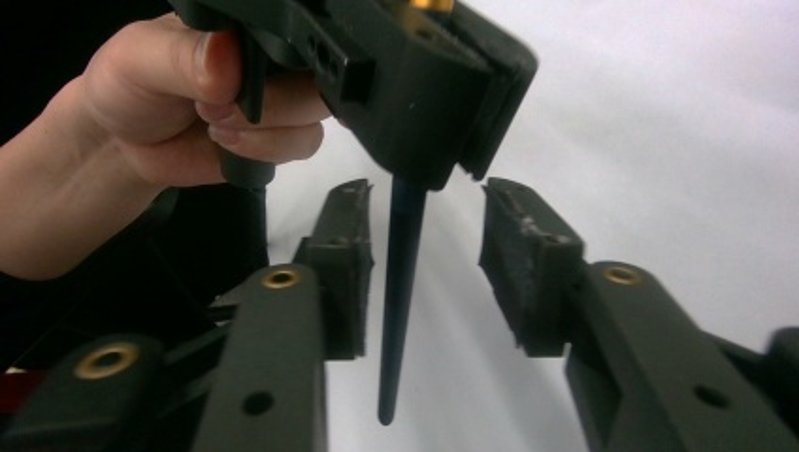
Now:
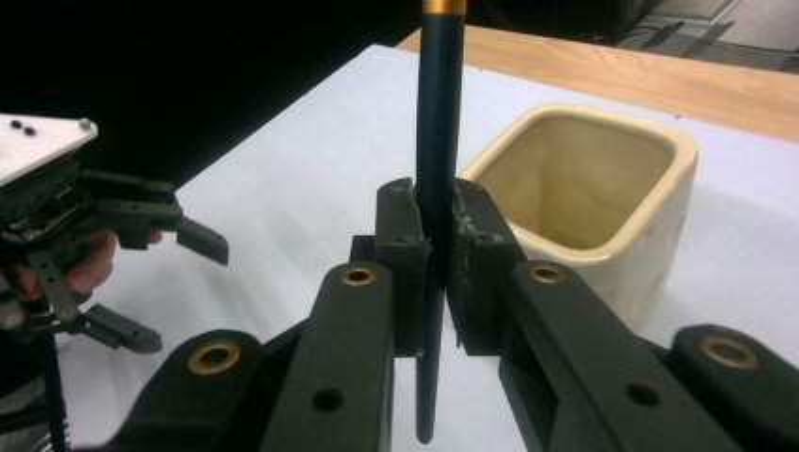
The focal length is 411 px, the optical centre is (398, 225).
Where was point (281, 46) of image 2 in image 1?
out of view
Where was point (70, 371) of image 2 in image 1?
[272, 228]
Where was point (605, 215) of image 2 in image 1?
out of view
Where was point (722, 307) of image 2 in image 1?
out of view
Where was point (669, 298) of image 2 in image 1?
out of view
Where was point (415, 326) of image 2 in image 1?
on the gripper
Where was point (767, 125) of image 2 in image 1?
out of view
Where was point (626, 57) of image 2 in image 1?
out of view
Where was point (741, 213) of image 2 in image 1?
out of view
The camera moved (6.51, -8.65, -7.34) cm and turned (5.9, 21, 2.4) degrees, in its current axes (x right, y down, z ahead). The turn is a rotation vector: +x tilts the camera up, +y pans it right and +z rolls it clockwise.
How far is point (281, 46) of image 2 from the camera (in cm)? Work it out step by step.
Match in image 1: out of view, so can't triangulate
Depth: about 86.1 cm
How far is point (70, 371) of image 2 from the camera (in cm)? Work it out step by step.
Match in image 1: (272, 228)
Lens distortion: small
With the camera's turn undone = (272, 228) rotated by (-5.9, -21, -2.4) degrees = (76, 286)
Shift in y = 286 - 371 = -85 px
Pixels from centre = 286 - 225 = 61 px
Depth = (focal length * move down - pixels from centre * move ahead) / shift = (411 * (-8.65) - 61 * (-7.34)) / (-85) = (-3555.15 - (-447.74)) / (-85) = -3107.41 / (-85) = 36.6 cm
